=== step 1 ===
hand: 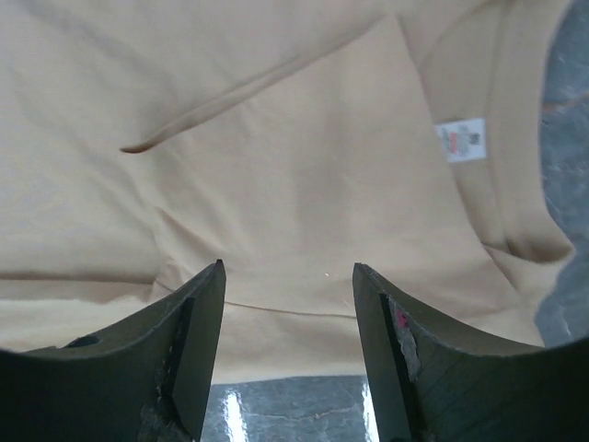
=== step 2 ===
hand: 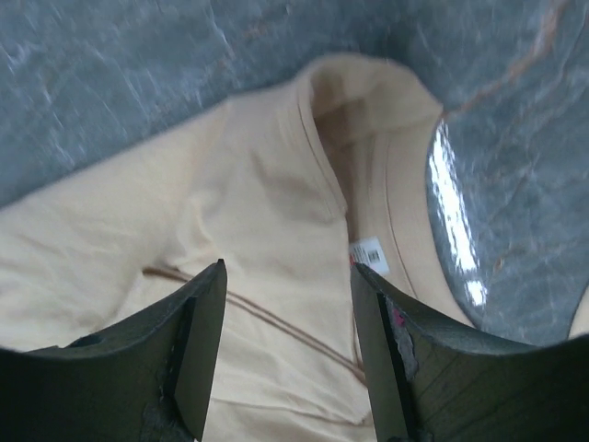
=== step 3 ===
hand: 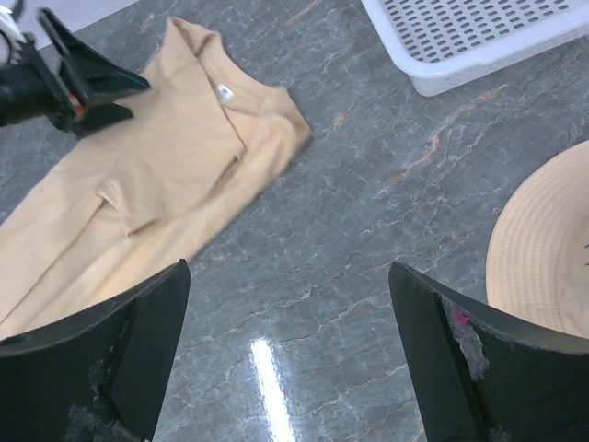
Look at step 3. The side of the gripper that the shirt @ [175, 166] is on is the left.
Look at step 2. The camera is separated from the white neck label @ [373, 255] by 220 millimetres.
